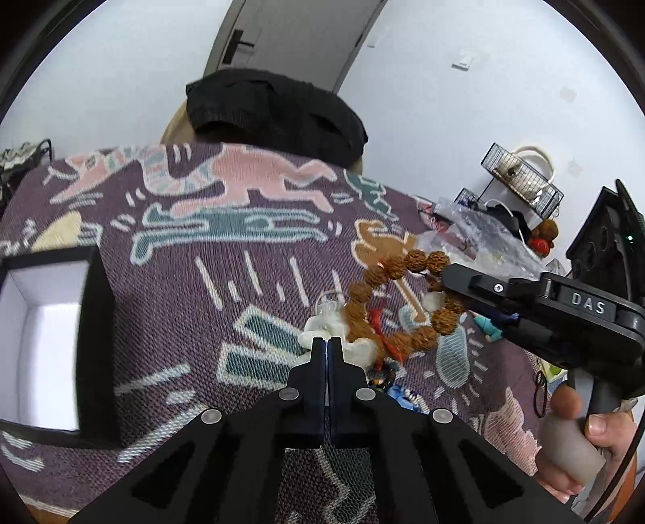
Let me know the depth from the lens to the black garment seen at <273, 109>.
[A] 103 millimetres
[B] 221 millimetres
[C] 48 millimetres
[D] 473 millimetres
[D] 473 millimetres
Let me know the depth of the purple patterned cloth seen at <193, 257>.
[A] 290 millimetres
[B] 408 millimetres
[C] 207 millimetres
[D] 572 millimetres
[C] 207 millimetres
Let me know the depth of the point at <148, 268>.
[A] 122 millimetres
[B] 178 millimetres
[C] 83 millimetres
[B] 178 millimetres
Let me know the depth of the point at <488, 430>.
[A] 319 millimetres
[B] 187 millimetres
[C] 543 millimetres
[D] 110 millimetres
[B] 187 millimetres
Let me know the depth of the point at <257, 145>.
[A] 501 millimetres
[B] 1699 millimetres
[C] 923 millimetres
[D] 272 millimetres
[A] 501 millimetres
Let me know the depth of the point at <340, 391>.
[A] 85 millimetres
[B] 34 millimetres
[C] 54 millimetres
[A] 85 millimetres
